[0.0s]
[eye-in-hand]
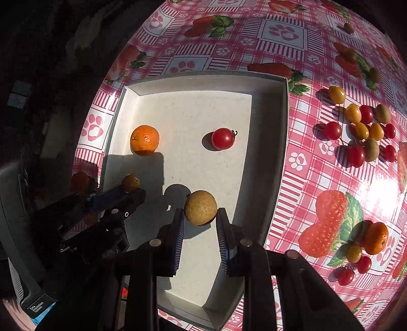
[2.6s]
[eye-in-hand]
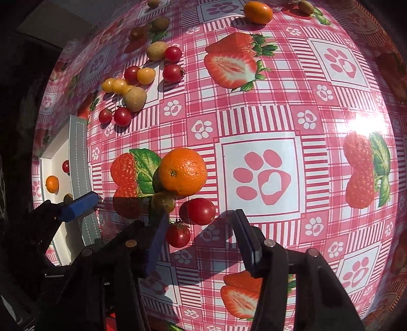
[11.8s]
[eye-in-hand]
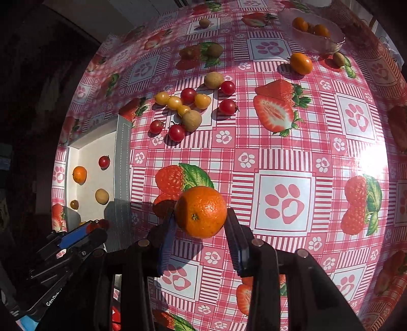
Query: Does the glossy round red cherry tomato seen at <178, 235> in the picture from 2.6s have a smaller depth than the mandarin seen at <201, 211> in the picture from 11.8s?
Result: no
